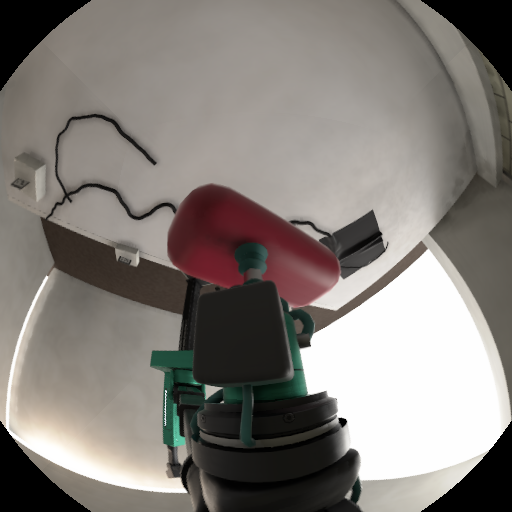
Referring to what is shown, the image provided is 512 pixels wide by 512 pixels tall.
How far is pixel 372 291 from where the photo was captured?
2.487 metres

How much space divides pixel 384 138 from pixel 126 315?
283.4 centimetres

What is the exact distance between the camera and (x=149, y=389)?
1.483m

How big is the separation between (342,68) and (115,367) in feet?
9.179

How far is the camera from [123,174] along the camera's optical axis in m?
0.372

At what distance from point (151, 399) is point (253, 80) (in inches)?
103.29

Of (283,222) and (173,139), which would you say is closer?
(283,222)

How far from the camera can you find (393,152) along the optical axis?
0.377m

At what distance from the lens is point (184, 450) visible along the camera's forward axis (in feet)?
3.672

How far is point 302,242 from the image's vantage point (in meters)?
0.157

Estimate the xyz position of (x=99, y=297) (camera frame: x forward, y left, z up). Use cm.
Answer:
(180.5, 212.5, -56.4)

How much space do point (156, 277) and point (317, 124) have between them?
6.502 feet

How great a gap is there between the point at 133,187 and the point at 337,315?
10.962 feet

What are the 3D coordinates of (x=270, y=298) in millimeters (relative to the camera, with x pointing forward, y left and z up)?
(61, -5, -14)

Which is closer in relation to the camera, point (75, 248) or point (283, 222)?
point (283, 222)

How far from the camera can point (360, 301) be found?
8.761 feet

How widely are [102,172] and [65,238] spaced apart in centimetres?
190.3

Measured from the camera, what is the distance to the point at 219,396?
0.222 feet

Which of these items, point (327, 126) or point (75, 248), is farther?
point (75, 248)

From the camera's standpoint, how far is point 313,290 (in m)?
0.182

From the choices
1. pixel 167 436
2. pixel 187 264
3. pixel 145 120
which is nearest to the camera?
pixel 187 264

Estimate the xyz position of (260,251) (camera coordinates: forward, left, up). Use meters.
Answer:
(0.130, -0.003, 0.003)

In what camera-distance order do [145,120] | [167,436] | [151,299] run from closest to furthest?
1. [145,120]
2. [167,436]
3. [151,299]
